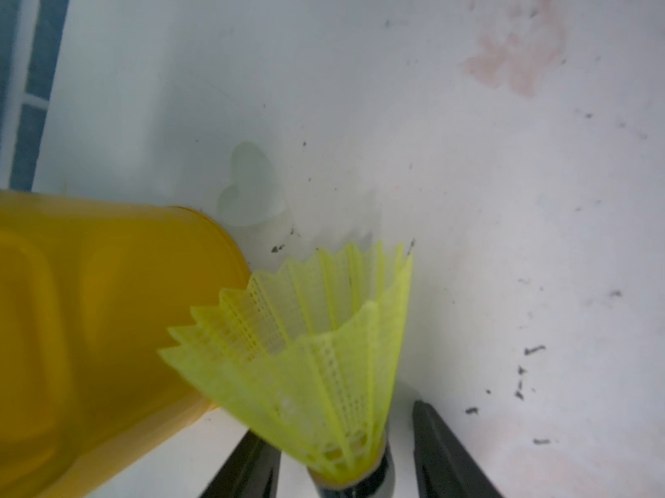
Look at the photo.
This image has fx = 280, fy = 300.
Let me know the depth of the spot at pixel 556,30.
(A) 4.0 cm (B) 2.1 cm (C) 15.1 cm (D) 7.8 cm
D
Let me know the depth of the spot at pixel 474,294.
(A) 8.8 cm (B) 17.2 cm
A
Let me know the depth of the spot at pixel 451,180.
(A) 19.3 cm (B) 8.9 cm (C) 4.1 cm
B
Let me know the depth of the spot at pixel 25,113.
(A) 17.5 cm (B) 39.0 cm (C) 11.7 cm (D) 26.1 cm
A
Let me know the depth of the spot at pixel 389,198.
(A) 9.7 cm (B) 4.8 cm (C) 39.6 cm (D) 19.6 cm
A
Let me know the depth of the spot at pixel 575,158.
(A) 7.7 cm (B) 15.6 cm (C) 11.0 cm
A
